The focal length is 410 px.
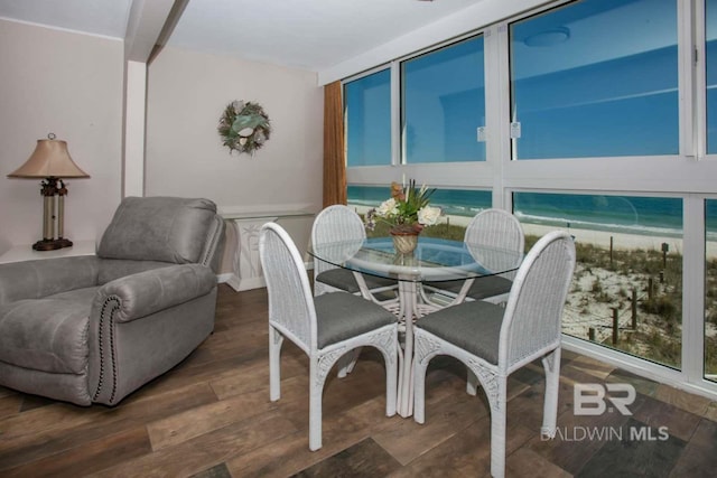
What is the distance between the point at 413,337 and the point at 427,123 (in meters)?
2.36

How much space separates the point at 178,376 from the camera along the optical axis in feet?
7.44

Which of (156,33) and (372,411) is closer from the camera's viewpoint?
(372,411)

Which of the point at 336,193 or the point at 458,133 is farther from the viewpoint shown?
the point at 336,193

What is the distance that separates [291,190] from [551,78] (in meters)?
2.89

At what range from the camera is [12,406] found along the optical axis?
6.36 feet

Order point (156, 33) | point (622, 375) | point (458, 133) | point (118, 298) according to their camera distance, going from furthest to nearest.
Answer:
point (458, 133) → point (156, 33) → point (622, 375) → point (118, 298)

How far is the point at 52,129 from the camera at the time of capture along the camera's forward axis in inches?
132

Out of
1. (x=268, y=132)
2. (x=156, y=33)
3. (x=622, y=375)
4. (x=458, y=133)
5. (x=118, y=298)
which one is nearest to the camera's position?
(x=118, y=298)

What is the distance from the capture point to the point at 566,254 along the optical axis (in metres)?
1.53

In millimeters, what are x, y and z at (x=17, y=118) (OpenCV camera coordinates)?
(-2713, -962, 3229)

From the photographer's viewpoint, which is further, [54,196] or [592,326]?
[54,196]

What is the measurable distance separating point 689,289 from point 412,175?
219 centimetres

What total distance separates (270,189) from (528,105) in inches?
109

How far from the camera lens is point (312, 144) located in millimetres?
4746

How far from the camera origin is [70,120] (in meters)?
3.42

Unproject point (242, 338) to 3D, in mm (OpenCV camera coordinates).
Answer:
(-801, 689, 2805)

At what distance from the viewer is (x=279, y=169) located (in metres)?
4.55

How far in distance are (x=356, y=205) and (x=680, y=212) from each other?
2.95m

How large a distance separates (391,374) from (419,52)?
9.01 ft

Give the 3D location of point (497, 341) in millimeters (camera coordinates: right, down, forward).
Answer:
(523, 387, 1523)

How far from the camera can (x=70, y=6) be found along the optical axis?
115 inches

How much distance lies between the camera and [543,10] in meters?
2.64
